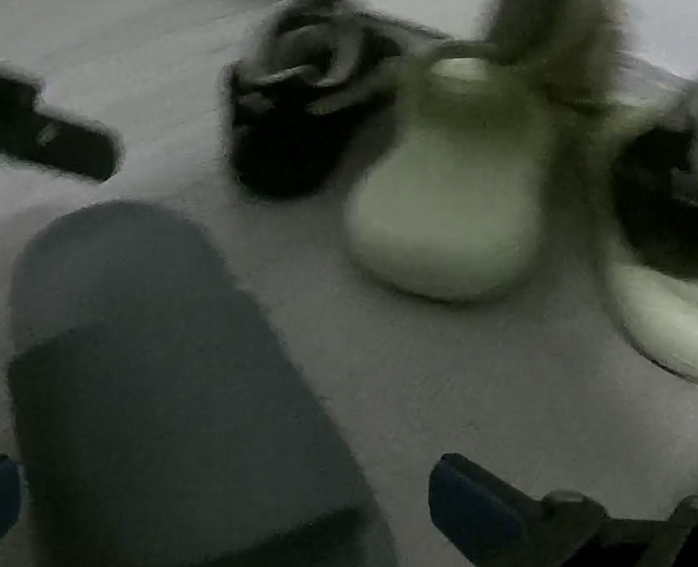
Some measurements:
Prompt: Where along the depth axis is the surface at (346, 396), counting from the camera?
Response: about 10.0 inches

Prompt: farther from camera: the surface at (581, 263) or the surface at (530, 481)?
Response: the surface at (581, 263)

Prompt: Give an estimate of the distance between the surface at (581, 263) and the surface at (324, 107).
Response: about 6.5 inches

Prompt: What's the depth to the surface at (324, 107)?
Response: about 13.1 inches

